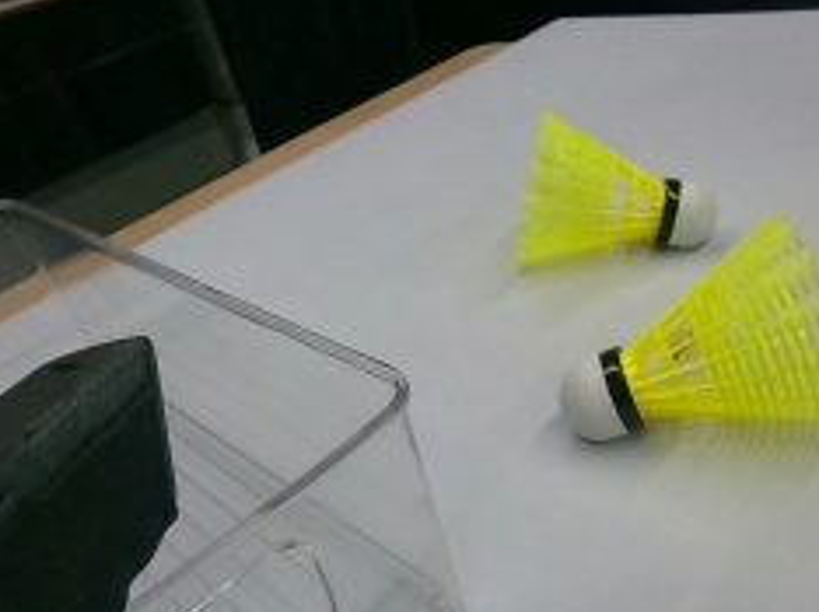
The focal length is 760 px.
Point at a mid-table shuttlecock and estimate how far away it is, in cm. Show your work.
Pixel: (596, 204)
Edge pixels: (530, 187), (714, 214)
Span in pixels = √((714 − 530)² + (214 − 187)²) = 186 px
Real span ≈ 7.8 cm
Distance from the camera = focal length × real span ÷ span in pixels = 760 × 7.8 ÷ 186 = 31.9 cm
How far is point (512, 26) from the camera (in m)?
1.762
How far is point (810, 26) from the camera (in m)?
0.545
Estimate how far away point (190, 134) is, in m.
1.829
